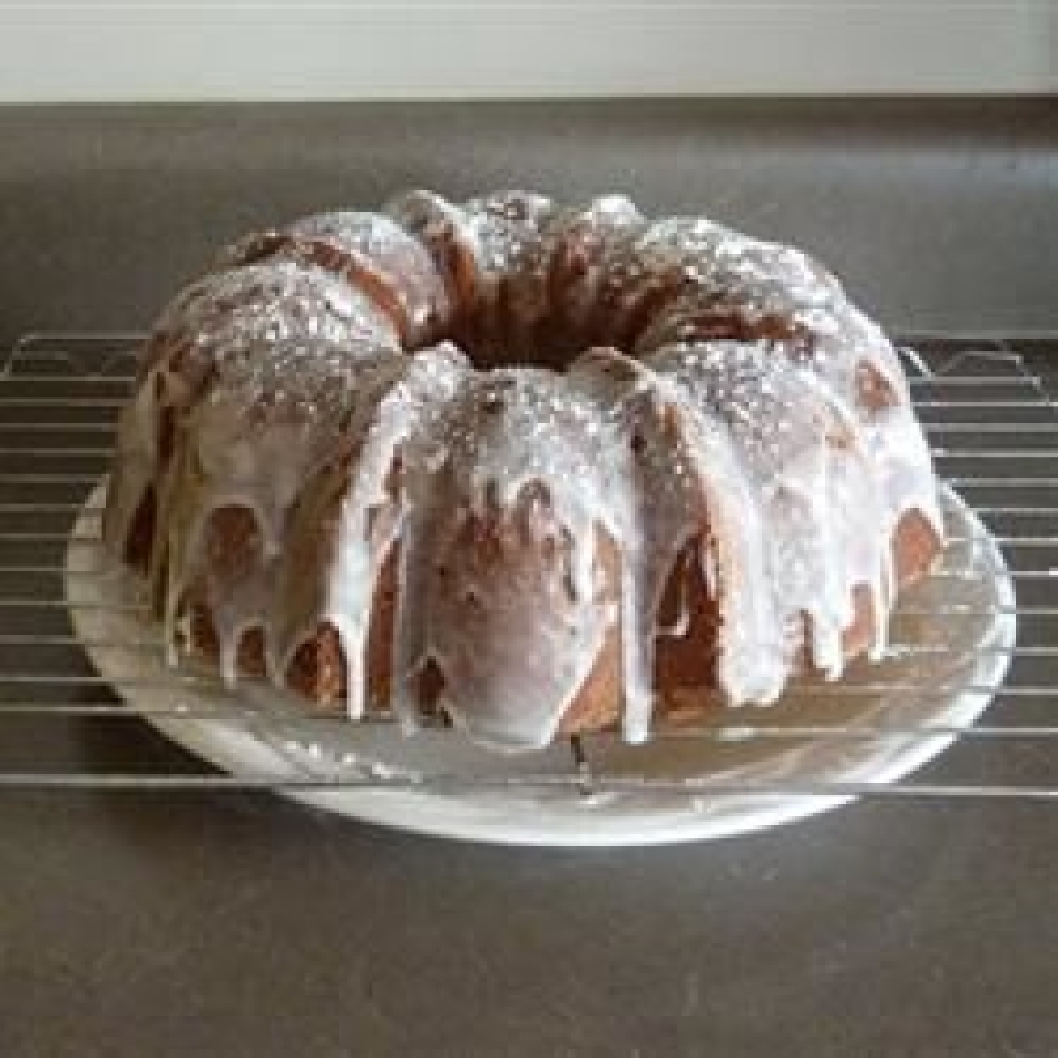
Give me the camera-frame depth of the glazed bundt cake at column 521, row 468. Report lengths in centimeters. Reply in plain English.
Estimated at 102.3 centimetres.
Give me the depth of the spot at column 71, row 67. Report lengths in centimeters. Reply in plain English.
Estimated at 134.5 centimetres.
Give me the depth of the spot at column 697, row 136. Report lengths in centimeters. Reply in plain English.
Estimated at 131.9 centimetres.
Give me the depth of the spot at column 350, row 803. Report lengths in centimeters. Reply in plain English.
Estimated at 101.1 centimetres.
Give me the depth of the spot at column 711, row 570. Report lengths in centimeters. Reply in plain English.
Estimated at 102.2 centimetres.
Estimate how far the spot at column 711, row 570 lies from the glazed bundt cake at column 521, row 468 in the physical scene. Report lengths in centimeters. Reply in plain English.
I get 6.3 centimetres.
